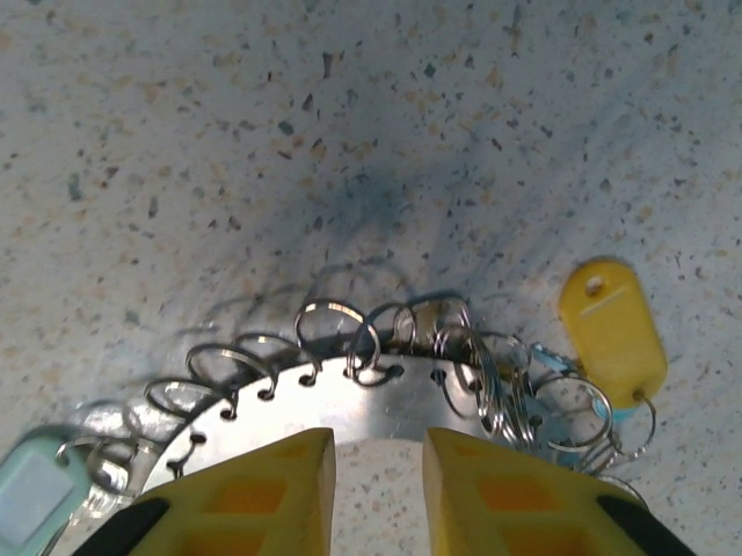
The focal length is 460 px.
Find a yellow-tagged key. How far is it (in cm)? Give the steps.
Position in the image: (604, 312)
Edge pixels: (576, 350), (650, 317)
Apparent span = √((650 - 576)² + (350 - 317)²) = 81 px
Real span ≈ 2.2 cm
Depth = focal length × real span / apparent span = 460 × 2.2 / 81 = 12.5 cm
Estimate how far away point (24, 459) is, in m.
0.12
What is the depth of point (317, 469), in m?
0.07
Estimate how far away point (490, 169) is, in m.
0.11
